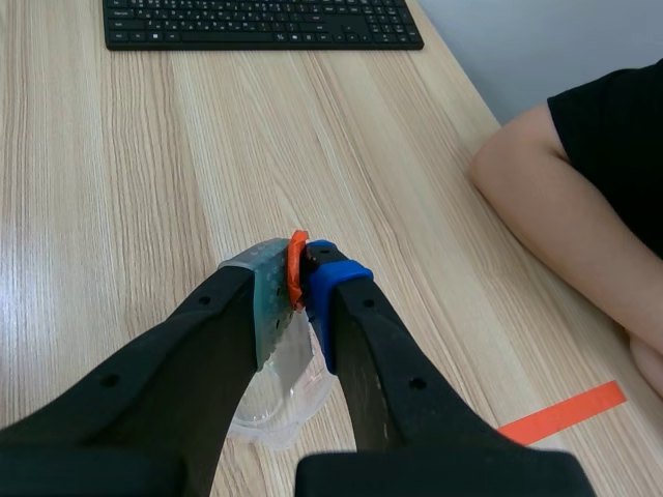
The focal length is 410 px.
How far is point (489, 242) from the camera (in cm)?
43.0
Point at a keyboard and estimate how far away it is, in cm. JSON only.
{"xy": [137, 25], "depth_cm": 47.1}
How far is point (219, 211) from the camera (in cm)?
38.7
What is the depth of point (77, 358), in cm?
30.1
